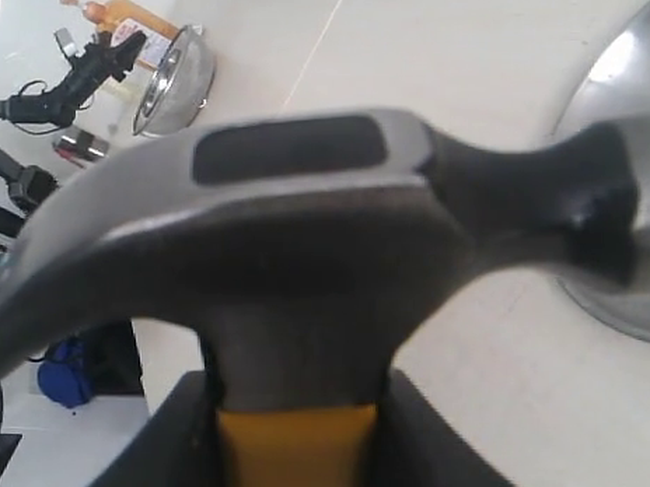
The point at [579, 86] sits 395 millimetres from the camera.
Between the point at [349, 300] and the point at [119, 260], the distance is 26 millimetres.
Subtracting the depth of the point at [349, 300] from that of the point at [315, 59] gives 733 millimetres.
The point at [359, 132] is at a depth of 79 millimetres.
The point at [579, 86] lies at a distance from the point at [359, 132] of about 353 millimetres.
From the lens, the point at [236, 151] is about 78 millimetres away.
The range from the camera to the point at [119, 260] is 71 millimetres.
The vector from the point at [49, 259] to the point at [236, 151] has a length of 24 millimetres.
